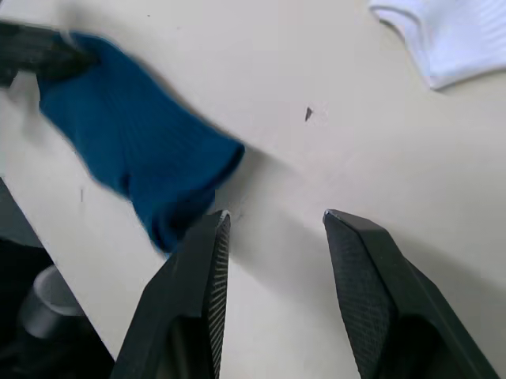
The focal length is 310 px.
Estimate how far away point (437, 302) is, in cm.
6.0
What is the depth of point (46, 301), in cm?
30.9
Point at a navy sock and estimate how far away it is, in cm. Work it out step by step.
Position in the image: (141, 144)
Edge pixels: (96, 178), (163, 91)
Size in pixels = sqrt((163 - 96)**2 + (178 - 91)**2) = 110 px
True size ~ 6.8 cm
Distance = focal length * true size / size in pixels = 310 * 6.8 / 110 = 19.2 cm
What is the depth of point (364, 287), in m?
0.069
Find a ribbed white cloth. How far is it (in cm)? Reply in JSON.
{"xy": [454, 37], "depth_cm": 13.1}
